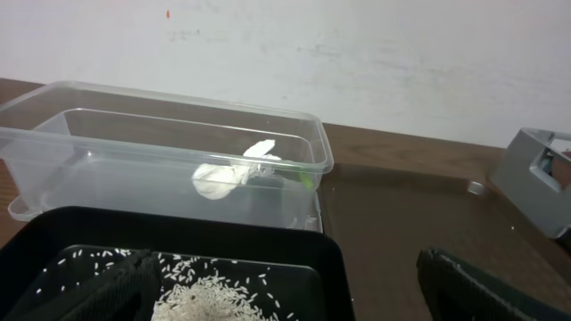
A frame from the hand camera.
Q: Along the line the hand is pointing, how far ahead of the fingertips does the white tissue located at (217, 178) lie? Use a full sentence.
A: Counting only the direction the gripper points, the white tissue located at (217, 178) is ahead of the jaw tips by 0.167 meters.
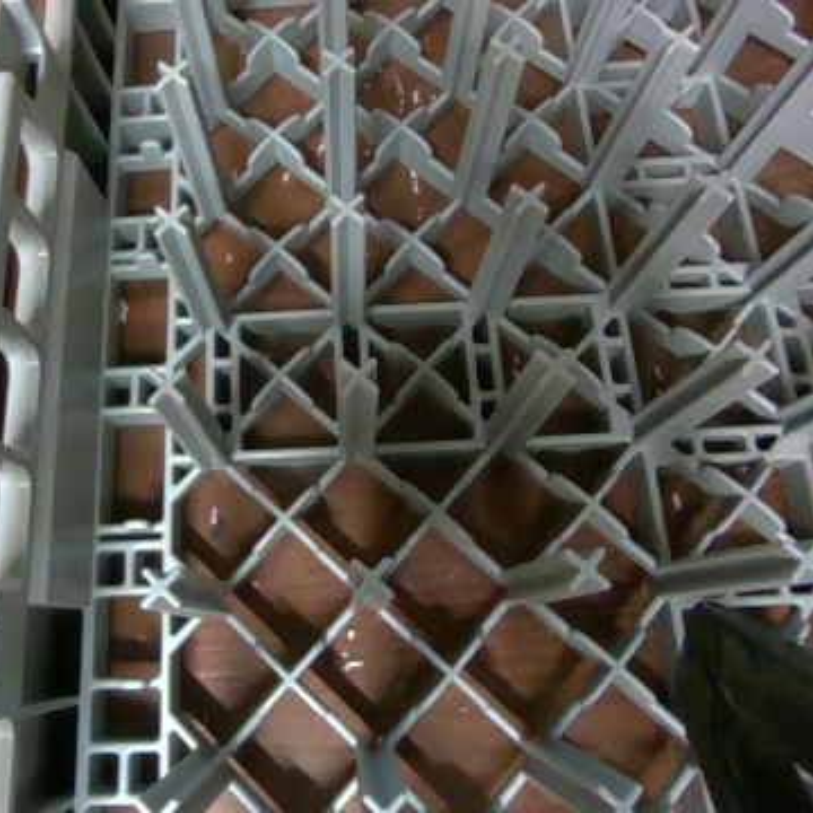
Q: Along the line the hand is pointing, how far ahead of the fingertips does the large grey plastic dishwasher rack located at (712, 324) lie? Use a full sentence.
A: Counting only the direction the gripper points, the large grey plastic dishwasher rack located at (712, 324) is ahead of the jaw tips by 0.202 meters.
